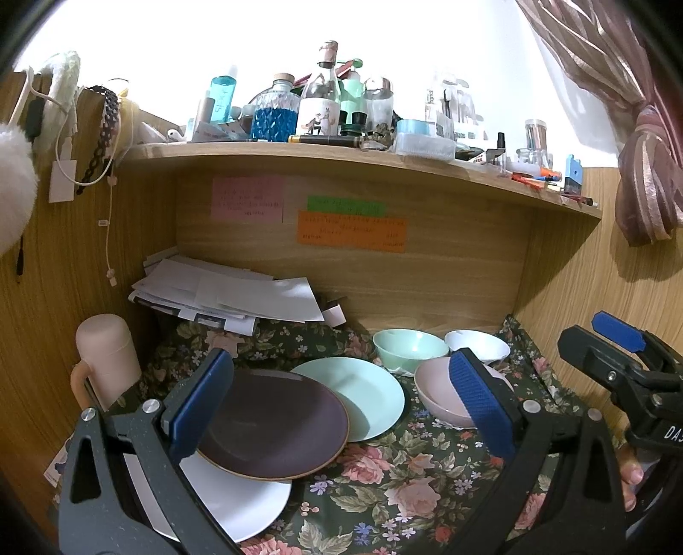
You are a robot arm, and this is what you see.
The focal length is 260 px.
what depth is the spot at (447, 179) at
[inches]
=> 11.3 in
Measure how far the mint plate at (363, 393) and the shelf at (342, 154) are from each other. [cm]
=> 33.8 cm
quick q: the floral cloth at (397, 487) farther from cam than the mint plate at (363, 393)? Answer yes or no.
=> no
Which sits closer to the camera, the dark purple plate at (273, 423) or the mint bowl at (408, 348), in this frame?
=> the dark purple plate
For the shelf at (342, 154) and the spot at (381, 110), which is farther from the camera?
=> the spot at (381, 110)
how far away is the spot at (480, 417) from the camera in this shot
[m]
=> 0.074 m
